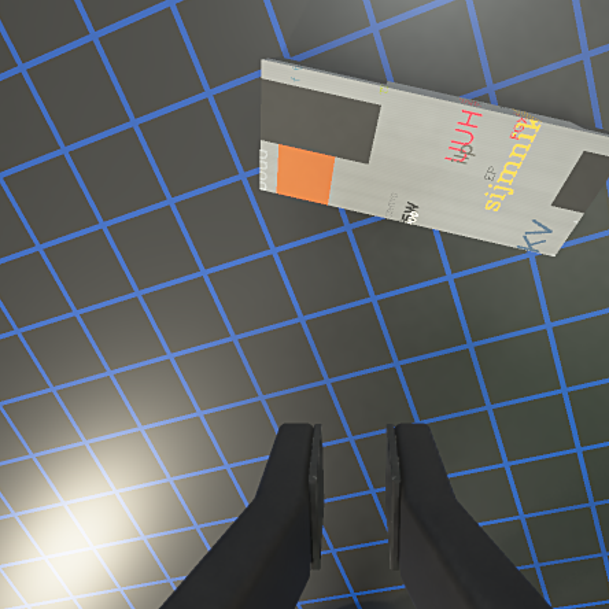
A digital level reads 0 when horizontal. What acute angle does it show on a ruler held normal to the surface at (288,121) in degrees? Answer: 59
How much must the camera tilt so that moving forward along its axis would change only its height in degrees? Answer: 26
